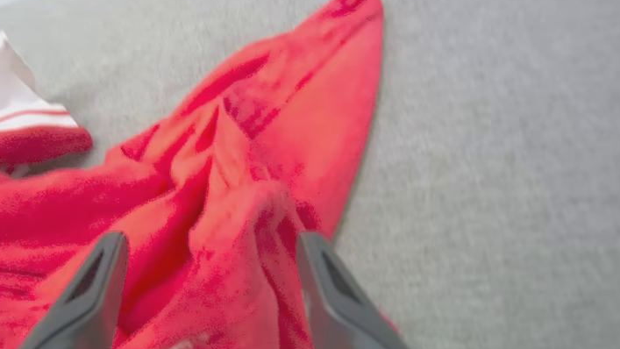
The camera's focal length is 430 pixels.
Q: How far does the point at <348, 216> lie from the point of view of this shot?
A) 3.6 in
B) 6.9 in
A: B
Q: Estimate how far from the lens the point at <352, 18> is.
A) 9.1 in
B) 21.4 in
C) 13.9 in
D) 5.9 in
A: A
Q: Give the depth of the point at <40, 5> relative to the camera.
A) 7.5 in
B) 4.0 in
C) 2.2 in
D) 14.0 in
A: D
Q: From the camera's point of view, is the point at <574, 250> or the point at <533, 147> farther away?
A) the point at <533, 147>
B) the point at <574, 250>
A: A
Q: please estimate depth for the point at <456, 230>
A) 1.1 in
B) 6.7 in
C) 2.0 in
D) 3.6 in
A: B
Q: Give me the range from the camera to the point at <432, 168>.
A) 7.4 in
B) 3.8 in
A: A
